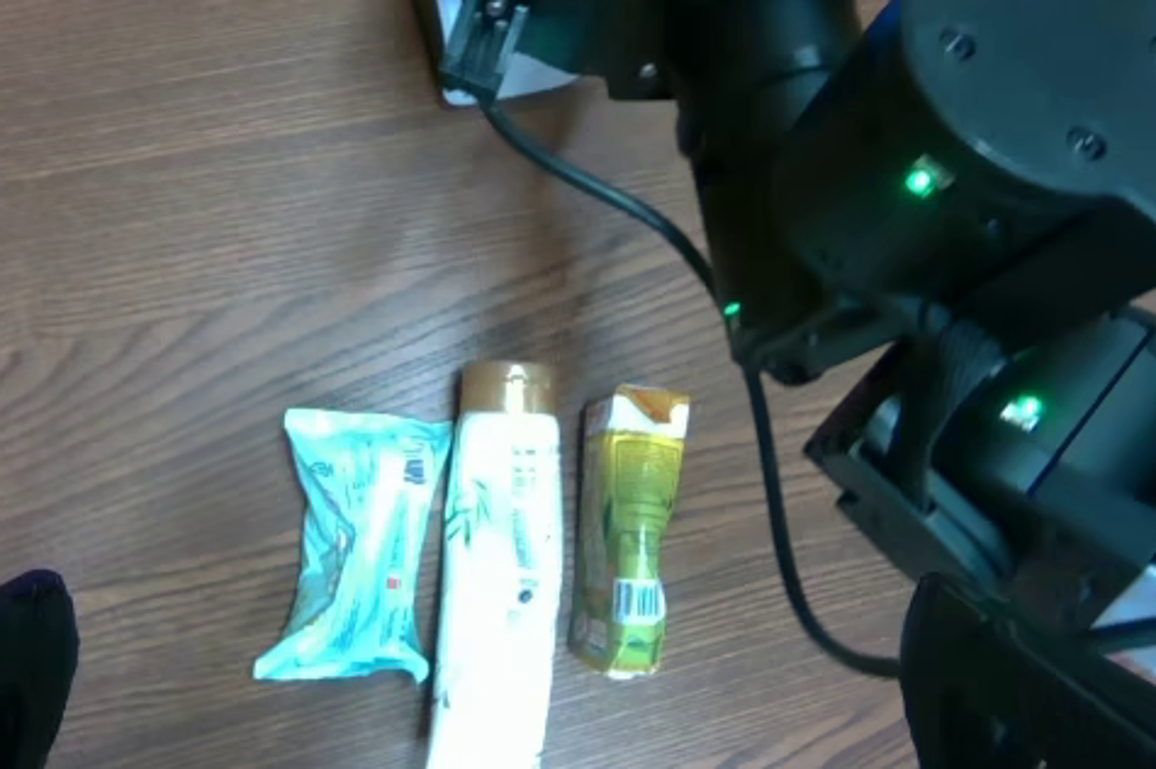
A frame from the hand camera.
If the arm was aimed at the green packet @ (636, 422) but stopped at the teal packet @ (366, 456), on which side of its target did it miss, right or left?
left

If the arm carries something sideways from the teal packet @ (366, 456) to the green packet @ (636, 422), which direction does it move across the picture, left or right?
right

